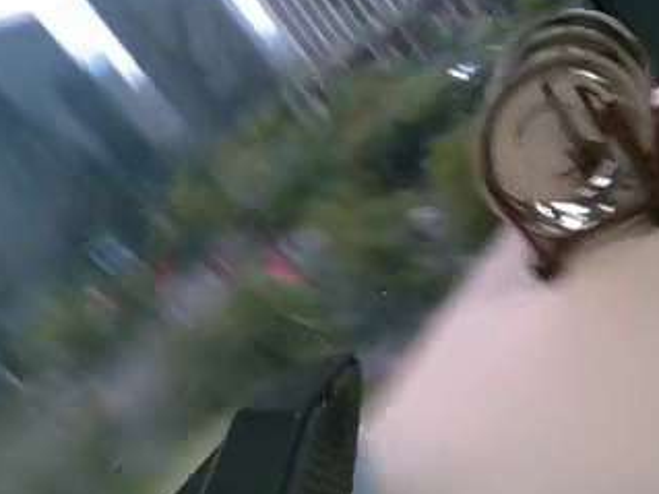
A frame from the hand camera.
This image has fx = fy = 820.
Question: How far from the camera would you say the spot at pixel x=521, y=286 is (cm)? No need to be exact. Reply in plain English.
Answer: From the viewpoint of this photo, the spot at pixel x=521, y=286 is 57 centimetres away.

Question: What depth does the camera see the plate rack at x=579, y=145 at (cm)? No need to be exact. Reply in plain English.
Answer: The range from the camera to the plate rack at x=579, y=145 is 59 centimetres.

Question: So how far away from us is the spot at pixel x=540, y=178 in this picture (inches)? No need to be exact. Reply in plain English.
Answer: Along the camera's viewing axis, the spot at pixel x=540, y=178 is 24 inches out.

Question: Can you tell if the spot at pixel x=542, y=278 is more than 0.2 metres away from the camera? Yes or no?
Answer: Yes

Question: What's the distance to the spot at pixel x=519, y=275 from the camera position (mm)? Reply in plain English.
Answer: The estimated depth of the spot at pixel x=519, y=275 from the camera is 584 millimetres.

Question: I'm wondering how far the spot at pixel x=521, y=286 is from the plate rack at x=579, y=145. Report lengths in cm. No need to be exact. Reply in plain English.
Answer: Going straight from the plate rack at x=579, y=145 to the spot at pixel x=521, y=286 covers 11 centimetres.

